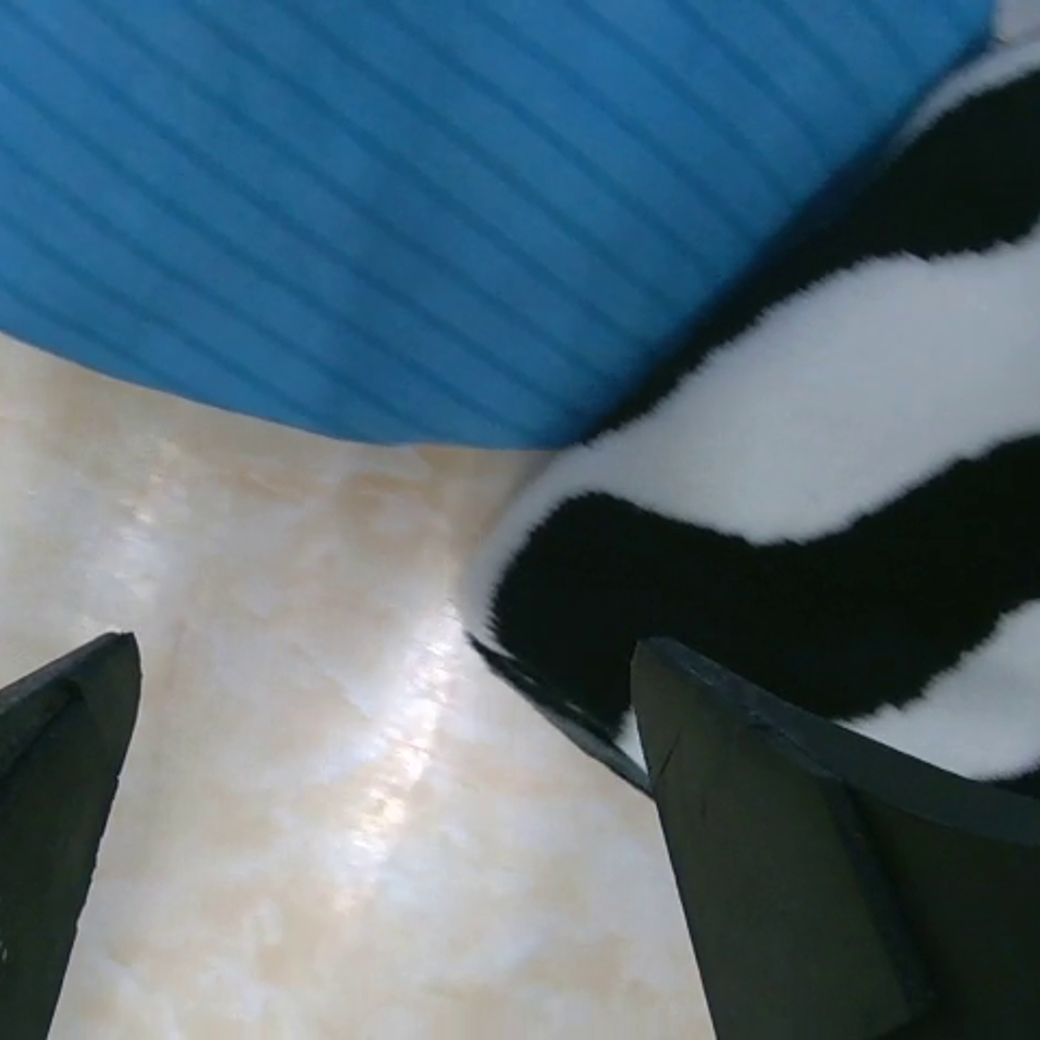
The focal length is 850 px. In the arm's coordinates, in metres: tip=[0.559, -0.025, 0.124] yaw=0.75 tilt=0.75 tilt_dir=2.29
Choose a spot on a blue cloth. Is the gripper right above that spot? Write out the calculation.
Blue cloth: pixel (393, 222)
Spot straight below the gripper: (380, 554)
Error right in the image ≈ 0.002 m
Error up in the image ≈ 0.081 m
Image right, in the arm's axes = (cos(yaw), sin(yaw)) = (cos(0.75), sin(0.75)) = (0.732, 0.682)
Image up, in the arm's axes = (-sin(yaw), cos(yaw)) = (-0.682, 0.732)
Move = error right × image right + error up × image up = 0.002 × (0.732, 0.682) + 0.081 × (-0.682, 0.732) = (-0.054, 0.061) m
Target = tip + move = (0.559, -0.025) + (-0.054, 0.061) = (0.505, 0.036) m
Length of the move = √((-0.054)² + 0.061²) = 0.081 m
Lined up (within 0.02 m)? 0.081 ≥ 0.02, so no
